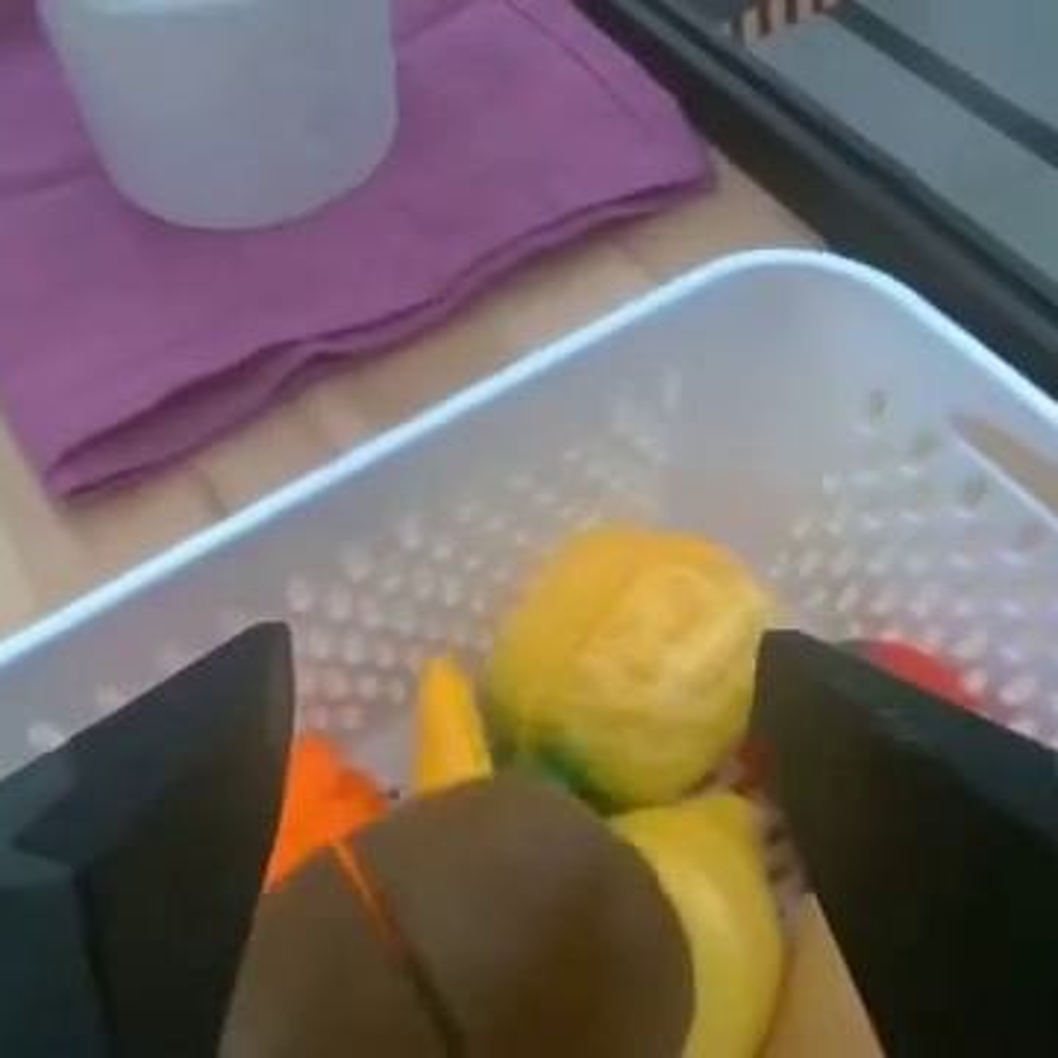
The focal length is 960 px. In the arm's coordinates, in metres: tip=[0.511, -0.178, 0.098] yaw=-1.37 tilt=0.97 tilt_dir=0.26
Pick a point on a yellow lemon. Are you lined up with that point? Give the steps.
Yellow lemon: at (630, 653)
Where the gripper would land if lowered straight down: (534, 770)
Offset right in the picture ≈ 0.019 m
Offset up in the picture ≈ 0.031 m
Picture right, in the arm's axes = (cos(yaw), sin(yaw)) = (cos(-1.37), sin(-1.37)) = (0.199, -0.980)
Picture up, in the arm's axes = (-sin(yaw), cos(yaw)) = (0.980, 0.199)
Move = offset right · picture right + offset up · picture up = 0.019 · (0.199, -0.980) + 0.031 · (0.980, 0.199) = (0.034, -0.012) m
Target = tip + move = (0.511, -0.178) + (0.034, -0.012) = (0.545, -0.190) m
Length of the move = √(0.034² + (-0.012)²) = 0.036 m
Lined up (within 0.02 m)? 0.036 ≥ 0.02, so no
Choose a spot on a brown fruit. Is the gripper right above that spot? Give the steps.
Brown fruit: at (448, 912)
Where the gripper would land if lowered straight down: (534, 770)
Offset right in the picture ≈ -0.011 m
Offset up in the picture ≈ -0.020 m
Picture right, in the arm's axes = (cos(yaw), sin(yaw)) = (cos(-1.37), sin(-1.37)) = (0.199, -0.980)
Picture up, in the arm's axes = (-sin(yaw), cos(yaw)) = (0.980, 0.199)
Move = offset right · picture right + offset up · picture up = -0.011 · (0.199, -0.980) + (-0.020) · (0.980, 0.199) = (-0.022, 0.007) m
Target = tip + move = (0.511, -0.178) + (-0.022, 0.007) = (0.489, -0.171) m
Length of the move = √((-0.022)² + 0.007²) = 0.023 m
Lined up (within 0.02 m)? 0.023 ≥ 0.02, so no
